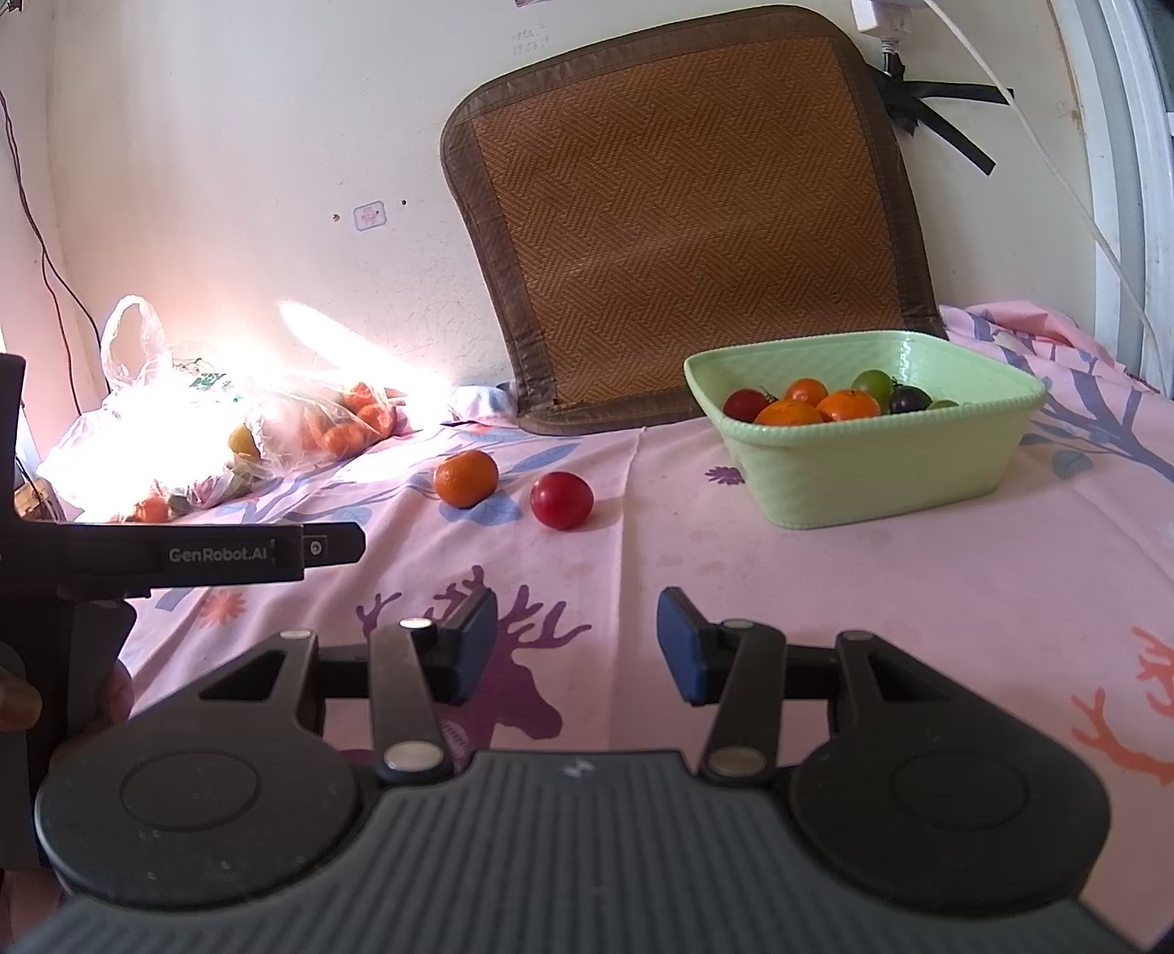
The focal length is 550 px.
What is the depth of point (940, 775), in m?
0.046
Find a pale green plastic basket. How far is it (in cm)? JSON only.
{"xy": [845, 472], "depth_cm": 20.0}
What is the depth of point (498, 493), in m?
0.313
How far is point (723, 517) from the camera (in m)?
0.249
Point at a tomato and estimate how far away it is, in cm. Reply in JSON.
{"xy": [560, 498], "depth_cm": 26.1}
